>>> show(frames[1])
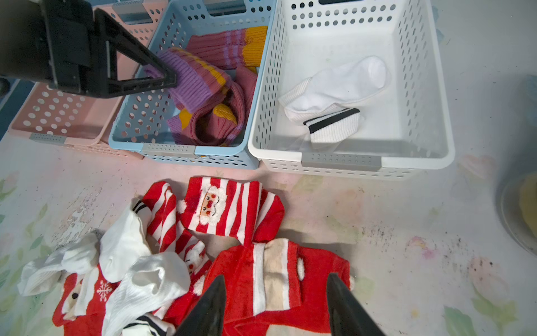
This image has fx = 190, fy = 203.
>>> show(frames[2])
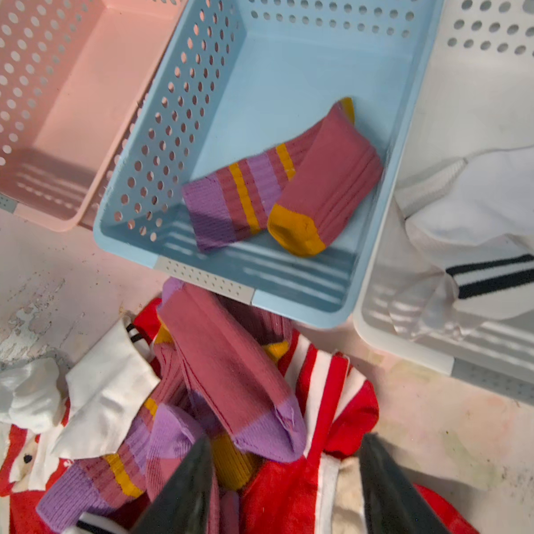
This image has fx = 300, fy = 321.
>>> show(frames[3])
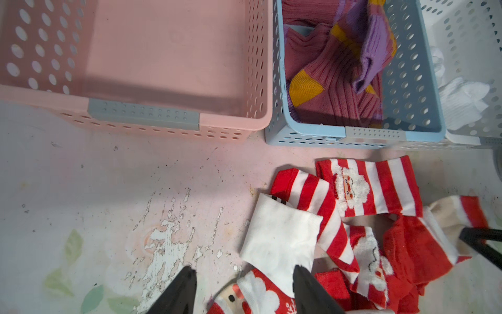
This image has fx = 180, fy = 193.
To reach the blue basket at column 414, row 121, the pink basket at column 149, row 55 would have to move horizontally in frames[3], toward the right.
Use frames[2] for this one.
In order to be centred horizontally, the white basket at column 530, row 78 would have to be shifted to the left.
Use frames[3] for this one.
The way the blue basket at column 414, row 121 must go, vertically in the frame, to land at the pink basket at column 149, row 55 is up.
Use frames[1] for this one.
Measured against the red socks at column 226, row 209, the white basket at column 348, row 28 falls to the right in the image.
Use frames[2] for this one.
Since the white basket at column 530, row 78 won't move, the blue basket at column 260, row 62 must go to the right in the image to meet it.
